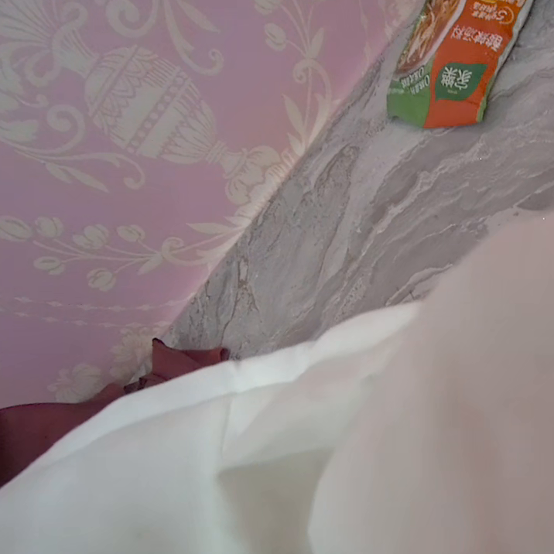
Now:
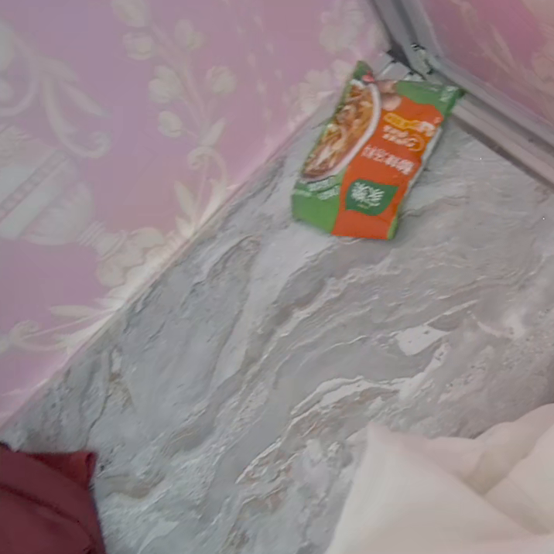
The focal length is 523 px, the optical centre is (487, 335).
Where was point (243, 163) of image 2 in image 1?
[345, 75]
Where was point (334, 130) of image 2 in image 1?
[424, 19]
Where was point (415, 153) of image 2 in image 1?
[505, 26]
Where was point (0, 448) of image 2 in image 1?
[155, 342]
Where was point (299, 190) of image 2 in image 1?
[393, 89]
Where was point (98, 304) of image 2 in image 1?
[229, 222]
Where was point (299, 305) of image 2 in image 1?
[394, 201]
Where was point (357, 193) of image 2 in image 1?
[447, 78]
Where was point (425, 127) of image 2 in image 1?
out of view
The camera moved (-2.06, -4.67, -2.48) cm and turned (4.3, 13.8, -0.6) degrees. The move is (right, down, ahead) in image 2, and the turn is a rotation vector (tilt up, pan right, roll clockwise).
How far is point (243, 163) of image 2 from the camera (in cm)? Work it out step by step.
Match in image 1: (345, 75)
Lens distortion: small, but non-square pixels can throw off triangulation
Depth by eye: about 49.5 cm
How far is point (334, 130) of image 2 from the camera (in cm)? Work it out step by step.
Match in image 1: (424, 19)
Lens distortion: small, but non-square pixels can throw off triangulation
Depth by eye: about 43.3 cm
